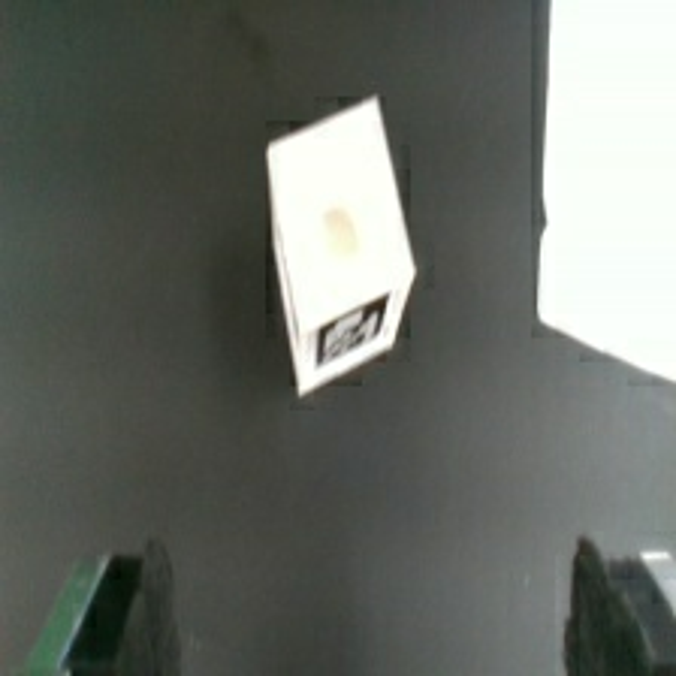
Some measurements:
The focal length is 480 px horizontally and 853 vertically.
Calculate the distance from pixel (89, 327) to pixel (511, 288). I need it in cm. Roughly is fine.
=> 13 cm
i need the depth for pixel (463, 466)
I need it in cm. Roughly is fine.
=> 14 cm
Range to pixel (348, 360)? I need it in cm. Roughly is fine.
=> 14 cm
